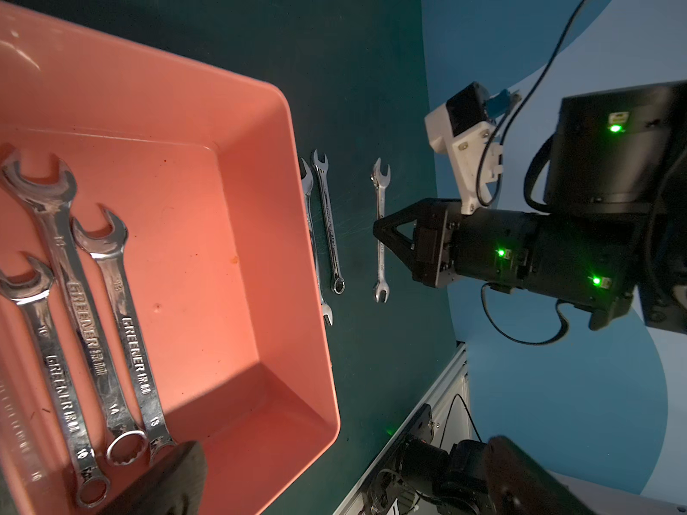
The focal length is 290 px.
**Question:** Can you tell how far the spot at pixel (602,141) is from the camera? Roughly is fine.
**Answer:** Approximately 15 cm

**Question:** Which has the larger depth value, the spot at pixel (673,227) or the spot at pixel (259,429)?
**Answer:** The spot at pixel (259,429)

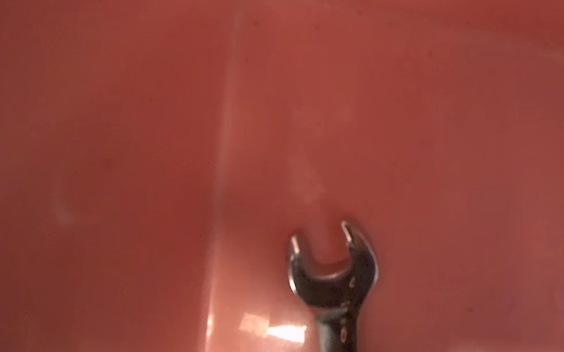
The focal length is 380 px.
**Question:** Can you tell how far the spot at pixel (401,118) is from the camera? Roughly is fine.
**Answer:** Approximately 8 cm

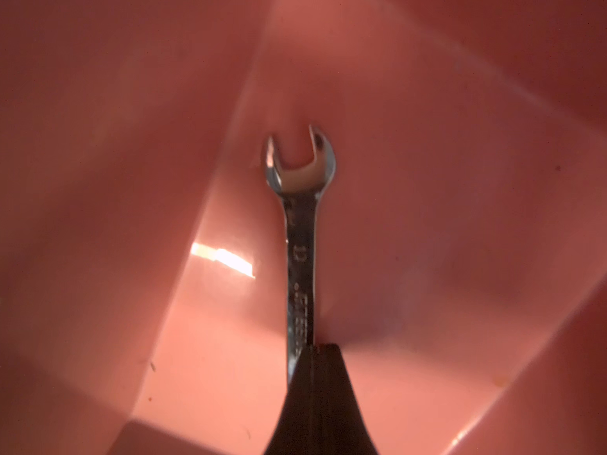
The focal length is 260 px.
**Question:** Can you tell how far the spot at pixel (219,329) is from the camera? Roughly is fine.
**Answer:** Approximately 10 cm

